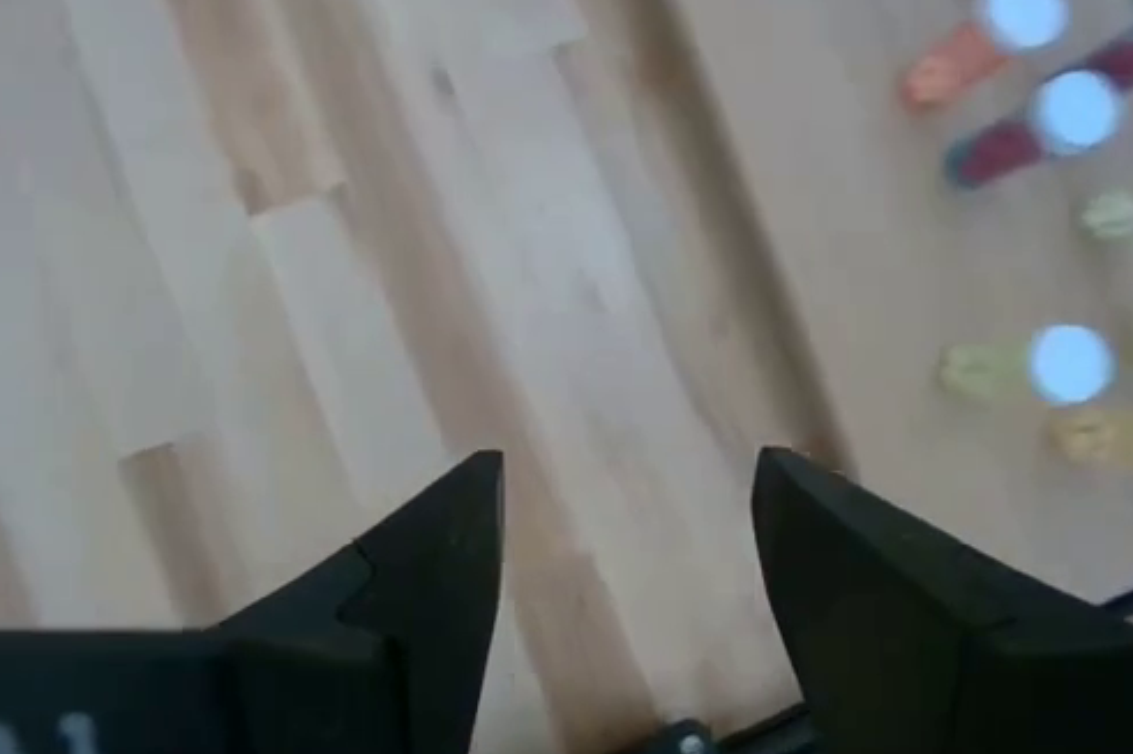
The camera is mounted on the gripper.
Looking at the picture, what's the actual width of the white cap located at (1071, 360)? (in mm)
About 28 mm
